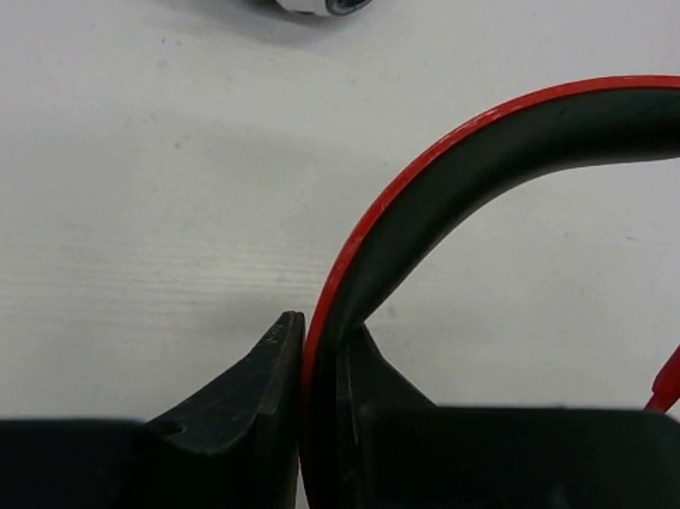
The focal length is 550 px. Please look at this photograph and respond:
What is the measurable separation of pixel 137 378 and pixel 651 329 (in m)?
0.336

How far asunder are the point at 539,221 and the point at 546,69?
0.384 ft

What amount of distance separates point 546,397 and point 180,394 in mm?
217

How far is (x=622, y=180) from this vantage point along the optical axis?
40.0 cm

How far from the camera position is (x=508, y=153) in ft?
0.387

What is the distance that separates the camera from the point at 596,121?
0.117 meters

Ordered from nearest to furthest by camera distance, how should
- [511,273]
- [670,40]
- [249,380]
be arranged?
[249,380]
[511,273]
[670,40]

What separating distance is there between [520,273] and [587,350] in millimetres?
70

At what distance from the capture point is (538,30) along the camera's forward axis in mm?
400

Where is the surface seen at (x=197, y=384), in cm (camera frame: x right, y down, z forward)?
(-6.8, 6.2, 26.1)

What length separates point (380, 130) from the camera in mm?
330

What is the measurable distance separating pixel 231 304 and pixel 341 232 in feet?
0.240

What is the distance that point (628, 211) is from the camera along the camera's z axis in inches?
15.60

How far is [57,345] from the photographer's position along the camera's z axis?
24.3 cm

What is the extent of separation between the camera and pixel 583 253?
14.59 inches

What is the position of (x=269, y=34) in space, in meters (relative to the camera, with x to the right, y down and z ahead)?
(-0.040, -0.126, 0.315)

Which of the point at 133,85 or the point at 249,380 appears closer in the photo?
the point at 249,380

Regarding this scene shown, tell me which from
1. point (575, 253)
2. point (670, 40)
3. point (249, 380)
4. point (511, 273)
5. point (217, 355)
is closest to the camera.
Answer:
point (249, 380)

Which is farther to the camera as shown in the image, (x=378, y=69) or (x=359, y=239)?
(x=378, y=69)

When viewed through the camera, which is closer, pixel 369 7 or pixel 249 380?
pixel 249 380

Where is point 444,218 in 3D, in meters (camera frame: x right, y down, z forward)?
(0.023, -0.008, 0.122)

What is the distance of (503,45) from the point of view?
1.259 feet

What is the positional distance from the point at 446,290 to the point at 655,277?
178 mm
